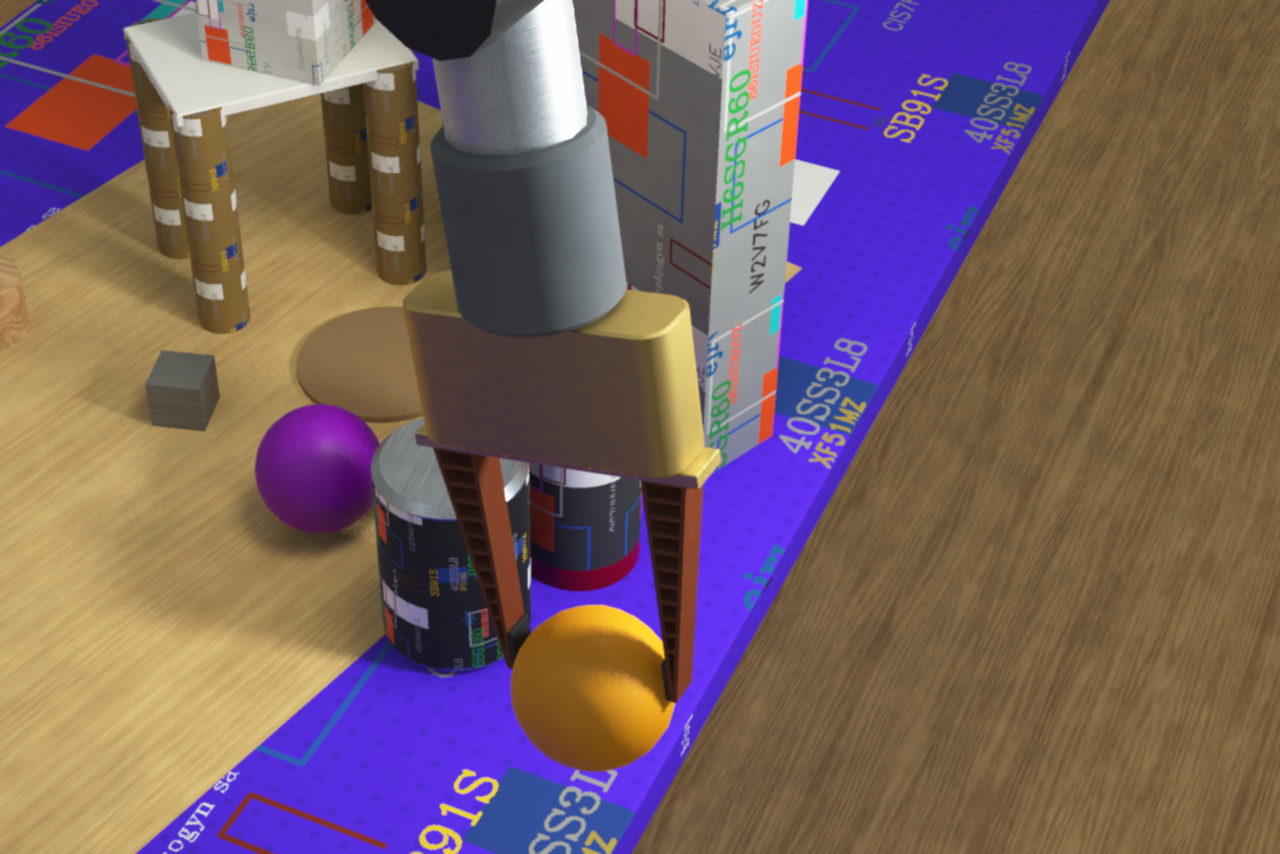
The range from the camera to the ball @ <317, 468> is 109.2cm.
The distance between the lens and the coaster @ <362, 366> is 123.5cm.
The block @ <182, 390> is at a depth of 117.8cm.
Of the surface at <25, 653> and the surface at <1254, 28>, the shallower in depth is the surface at <25, 653>.
